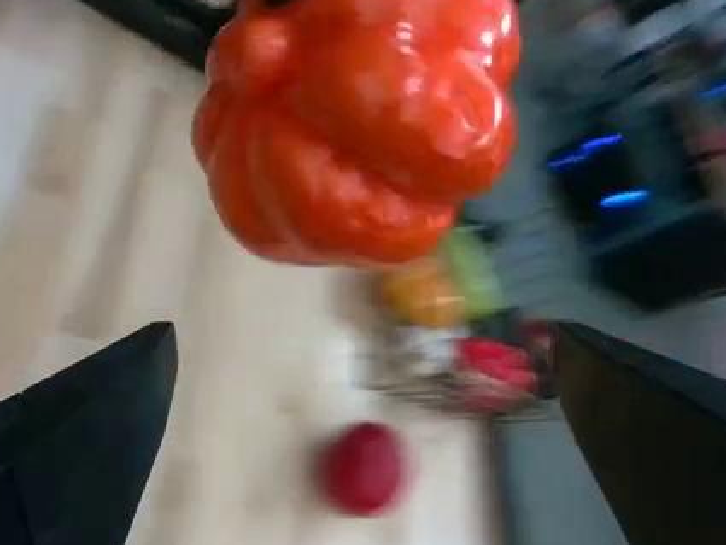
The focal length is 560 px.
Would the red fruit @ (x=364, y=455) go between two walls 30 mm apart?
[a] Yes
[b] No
[b]
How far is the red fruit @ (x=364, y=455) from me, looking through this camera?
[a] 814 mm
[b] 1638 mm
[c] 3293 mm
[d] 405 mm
[d]
